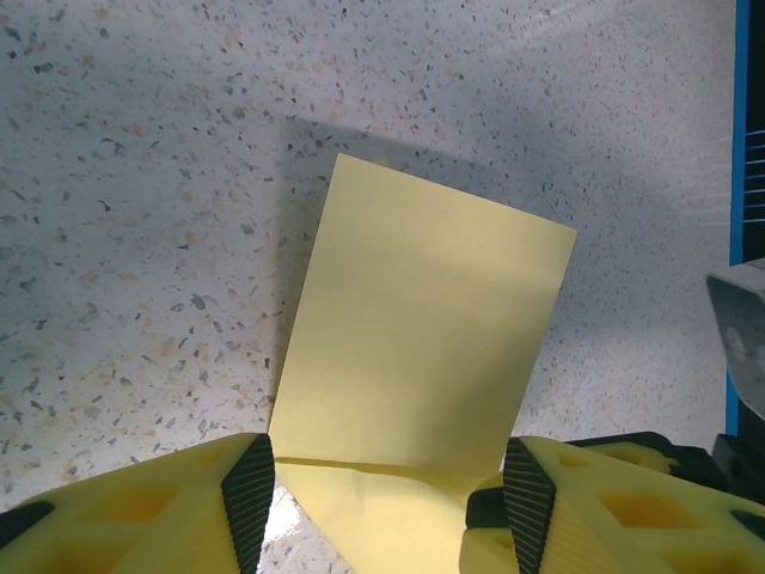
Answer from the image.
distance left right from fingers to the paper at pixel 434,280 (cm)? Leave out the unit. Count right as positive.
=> 1.5
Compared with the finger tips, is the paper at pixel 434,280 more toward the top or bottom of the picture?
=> top
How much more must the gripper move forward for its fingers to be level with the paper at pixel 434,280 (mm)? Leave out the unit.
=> 73
